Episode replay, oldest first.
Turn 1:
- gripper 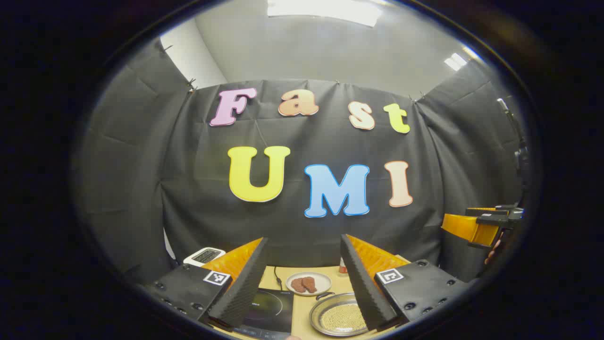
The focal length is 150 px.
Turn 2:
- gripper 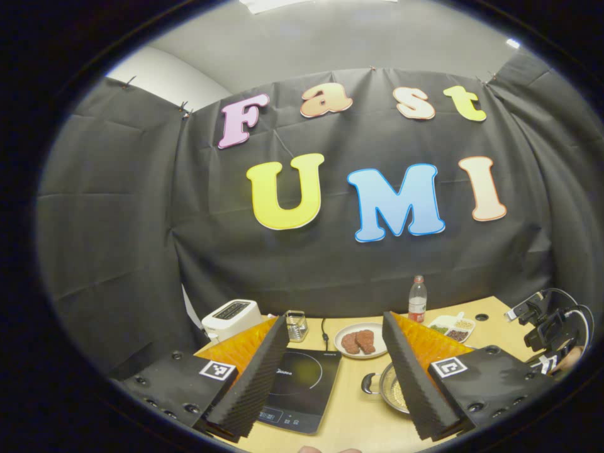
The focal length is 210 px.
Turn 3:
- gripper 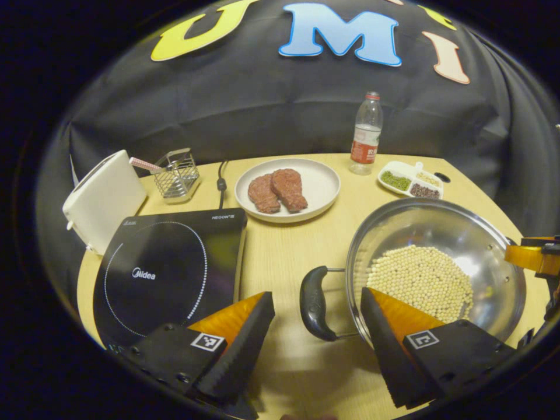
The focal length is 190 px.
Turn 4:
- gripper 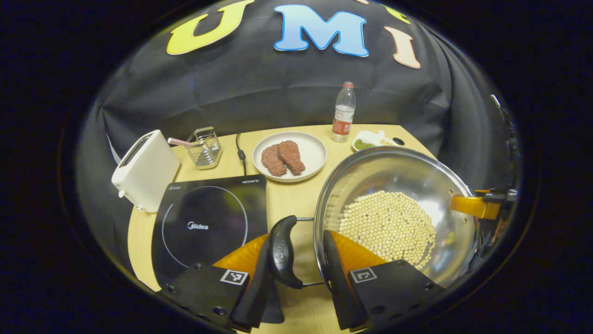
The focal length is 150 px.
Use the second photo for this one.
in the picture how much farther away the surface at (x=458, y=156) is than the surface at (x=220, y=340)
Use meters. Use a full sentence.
Along the optical axis, the surface at (x=458, y=156) is offset behind the surface at (x=220, y=340) by 0.095 metres.

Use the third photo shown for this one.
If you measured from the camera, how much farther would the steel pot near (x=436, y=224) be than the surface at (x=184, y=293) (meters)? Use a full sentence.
Subtracting the depth of the surface at (x=184, y=293) from that of the steel pot near (x=436, y=224) gives 0.040 metres.

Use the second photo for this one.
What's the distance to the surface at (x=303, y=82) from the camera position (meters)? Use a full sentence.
The estimated depth of the surface at (x=303, y=82) from the camera is 0.823 metres.

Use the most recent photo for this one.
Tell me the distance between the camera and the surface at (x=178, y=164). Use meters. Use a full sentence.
Looking through the camera, the surface at (x=178, y=164) is about 0.403 metres away.

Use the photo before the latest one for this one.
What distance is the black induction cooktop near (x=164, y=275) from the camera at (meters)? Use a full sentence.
The camera depth at the black induction cooktop near (x=164, y=275) is 0.196 metres.

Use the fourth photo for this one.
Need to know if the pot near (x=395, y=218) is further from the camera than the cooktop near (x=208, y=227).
No.

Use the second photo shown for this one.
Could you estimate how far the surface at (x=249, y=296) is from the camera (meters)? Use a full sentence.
From the lens, the surface at (x=249, y=296) is about 0.923 metres away.

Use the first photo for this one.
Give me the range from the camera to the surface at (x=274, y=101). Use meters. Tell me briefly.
The surface at (x=274, y=101) is at a depth of 0.880 metres.

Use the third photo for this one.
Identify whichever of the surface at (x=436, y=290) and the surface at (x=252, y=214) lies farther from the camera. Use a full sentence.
Comparing the surface at (x=252, y=214) and the surface at (x=436, y=290), the more distant object is the surface at (x=252, y=214).

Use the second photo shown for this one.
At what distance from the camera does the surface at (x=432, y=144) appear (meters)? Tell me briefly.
The camera depth at the surface at (x=432, y=144) is 0.649 metres.

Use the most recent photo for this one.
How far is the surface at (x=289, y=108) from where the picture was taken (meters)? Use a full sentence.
As far as I can tell, the surface at (x=289, y=108) is 0.540 metres from the camera.

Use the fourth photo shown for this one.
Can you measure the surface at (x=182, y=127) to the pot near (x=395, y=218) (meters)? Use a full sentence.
In the real scene, the surface at (x=182, y=127) and the pot near (x=395, y=218) are separated by 0.756 metres, point to point.

